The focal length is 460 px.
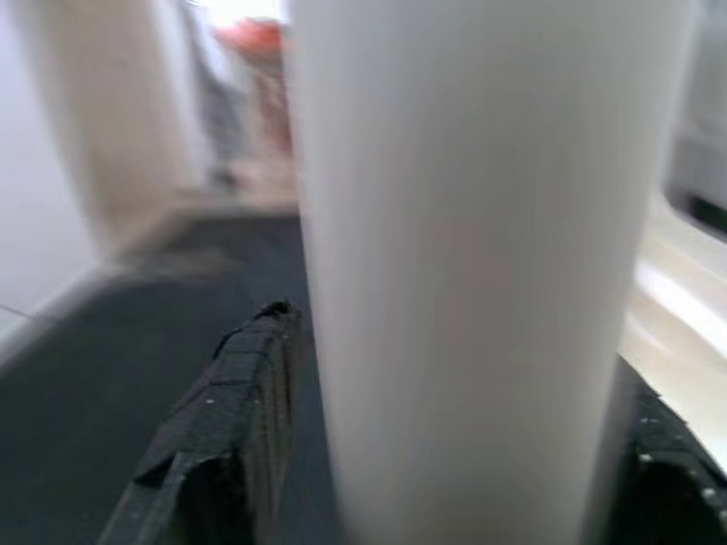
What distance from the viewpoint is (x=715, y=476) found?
2.31 inches

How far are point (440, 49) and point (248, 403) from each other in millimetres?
53

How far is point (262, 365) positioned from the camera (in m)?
0.073

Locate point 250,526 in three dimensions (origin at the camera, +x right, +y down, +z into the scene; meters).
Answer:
(-0.016, 0.035, 0.062)

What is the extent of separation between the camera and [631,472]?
6.1cm

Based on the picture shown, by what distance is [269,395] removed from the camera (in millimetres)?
72

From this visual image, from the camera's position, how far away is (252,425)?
0.210ft

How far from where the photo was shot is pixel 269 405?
0.233 ft

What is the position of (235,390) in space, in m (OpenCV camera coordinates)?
(-0.019, 0.018, 0.068)

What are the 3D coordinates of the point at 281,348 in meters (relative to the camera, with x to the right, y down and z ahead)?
(-0.015, 0.014, 0.080)

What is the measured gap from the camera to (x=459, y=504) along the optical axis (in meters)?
0.061

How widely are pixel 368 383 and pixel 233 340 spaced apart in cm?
3.0

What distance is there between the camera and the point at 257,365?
0.073 metres

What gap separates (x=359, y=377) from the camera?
0.063 m
